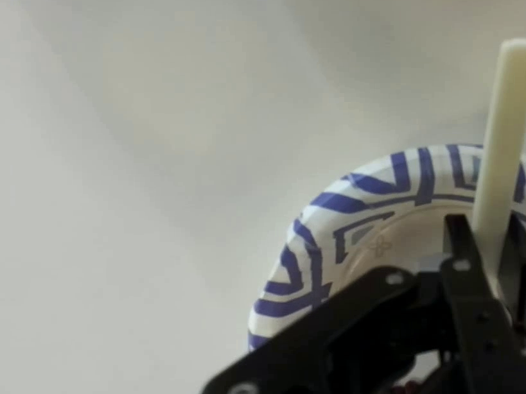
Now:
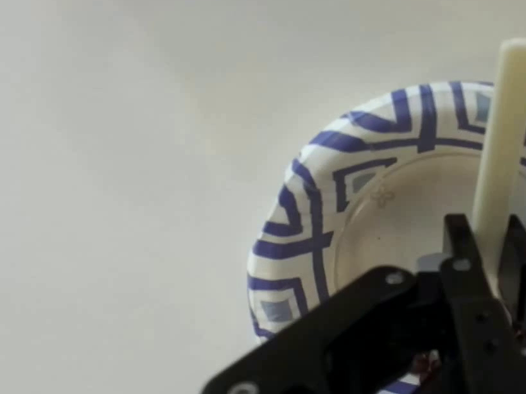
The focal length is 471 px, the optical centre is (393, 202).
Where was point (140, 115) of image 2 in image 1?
[123, 239]
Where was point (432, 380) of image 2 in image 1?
on the gripper
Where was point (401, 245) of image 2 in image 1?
hidden
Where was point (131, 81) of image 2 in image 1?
[115, 208]
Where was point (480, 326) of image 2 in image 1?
on the gripper
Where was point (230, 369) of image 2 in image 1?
on the gripper
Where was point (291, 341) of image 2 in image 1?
on the gripper
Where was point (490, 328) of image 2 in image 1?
on the gripper
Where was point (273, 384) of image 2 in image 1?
on the gripper
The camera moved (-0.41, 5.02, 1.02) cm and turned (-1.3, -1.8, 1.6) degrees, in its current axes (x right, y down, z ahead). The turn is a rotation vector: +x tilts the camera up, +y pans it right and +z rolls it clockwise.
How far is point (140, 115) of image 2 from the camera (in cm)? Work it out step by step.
Same point in image 1: (123, 239)
Lens distortion: small
With the camera's turn undone = (123, 239) rotated by (1.3, 1.8, -1.6) degrees = (144, 235)
Shift in y = 235 - 115 = 120 px
Pixels from centre = 235 - 202 = 33 px
Depth = (focal length * move down - pixels from centre * move ahead) / shift = (471 * 5.02 - 33 * 1.02) / 120 = (2364.42 - 33.66) / 120 = 2330.76 / 120 = 19.4 cm
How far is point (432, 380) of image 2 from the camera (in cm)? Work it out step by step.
Same point in image 1: it moves with the camera, so can't triangulate
Depth by eye ~ 8.9 cm
